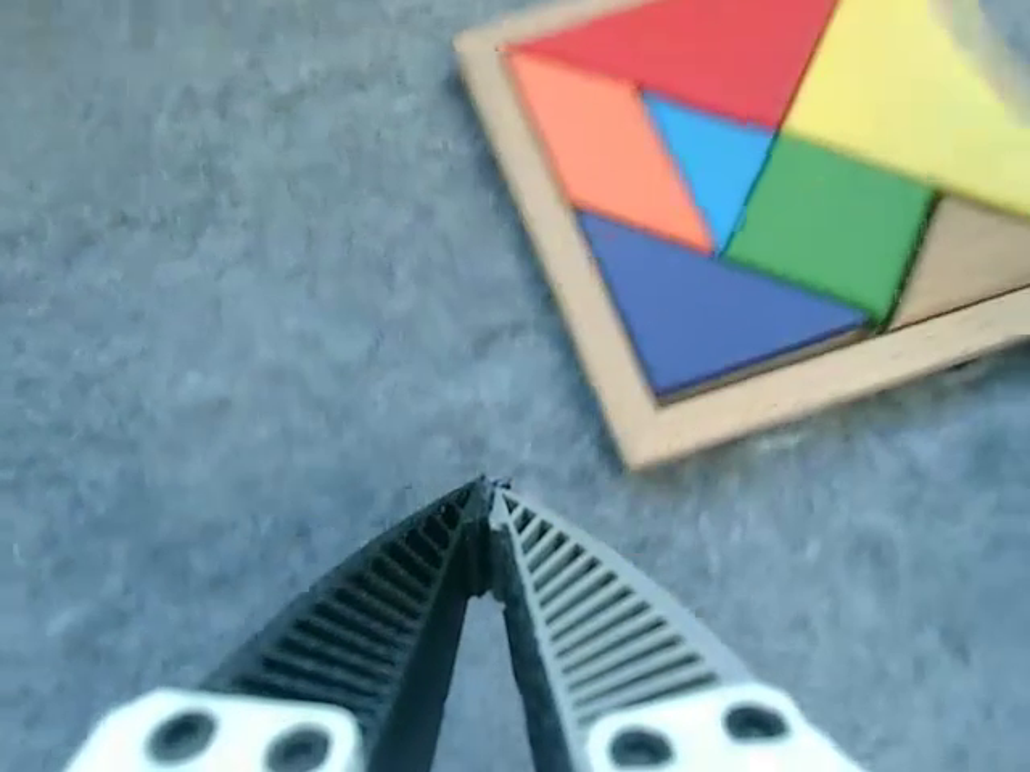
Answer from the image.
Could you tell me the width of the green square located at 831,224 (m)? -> 0.036 metres
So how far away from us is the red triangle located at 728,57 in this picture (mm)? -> 174 millimetres
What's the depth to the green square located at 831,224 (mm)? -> 158 millimetres
